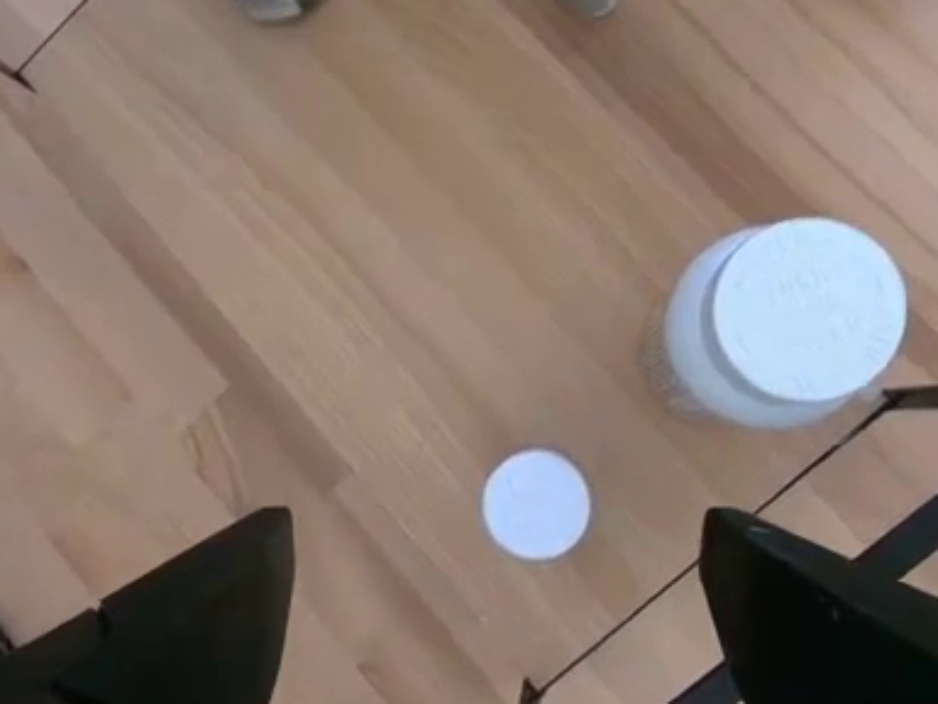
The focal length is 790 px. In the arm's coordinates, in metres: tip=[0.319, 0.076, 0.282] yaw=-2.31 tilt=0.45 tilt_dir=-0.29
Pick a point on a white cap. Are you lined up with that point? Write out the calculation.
White cap: at (538, 492)
Spot straight below the gripper: (565, 478)
Error right in the picture ~ -0.009 m
Error up in the picture ~ -0.005 m
Picture right, in the arm's axes = (cos(yaw), sin(yaw)) = (cos(-2.31), sin(-2.31)) = (-0.674, -0.739)
Picture up, in the arm's axes = (-sin(yaw), cos(yaw)) = (0.739, -0.674)
Move = error right * picture right + error up * picture up = -0.009 * (-0.674, -0.739) + (-0.005) * (0.739, -0.674) = (0.002, 0.010) m
Target = tip + move = (0.319, 0.076) + (0.002, 0.010) = (0.321, 0.086) m
Length of the move = sqrt(0.002**2 + 0.010**2) = 0.010 m
Lined up (within 0.02 m)? 0.010 < 0.02, so yes
